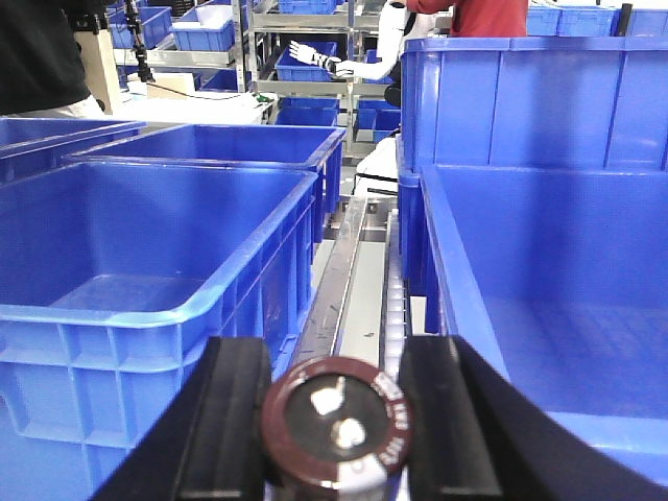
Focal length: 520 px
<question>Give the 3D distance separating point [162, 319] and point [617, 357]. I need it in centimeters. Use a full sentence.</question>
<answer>The segment joining point [162, 319] and point [617, 357] has a length of 46.6 cm.</answer>
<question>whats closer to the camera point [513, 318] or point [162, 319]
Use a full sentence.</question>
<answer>The nearer to the camera, of point [513, 318] and point [162, 319], is point [162, 319].</answer>
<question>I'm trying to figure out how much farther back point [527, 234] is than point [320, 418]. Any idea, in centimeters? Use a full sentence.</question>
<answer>In this image, point [527, 234] is behind point [320, 418] by roughly 53.0 cm.</answer>
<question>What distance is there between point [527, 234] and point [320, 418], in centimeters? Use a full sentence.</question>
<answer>The 3D distance between point [527, 234] and point [320, 418] comes to 57.8 cm.</answer>
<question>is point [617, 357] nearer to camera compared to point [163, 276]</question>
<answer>yes</answer>
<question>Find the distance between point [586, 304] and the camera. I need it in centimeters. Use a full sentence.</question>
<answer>Point [586, 304] appears at a camera distance of 62.0 cm.</answer>
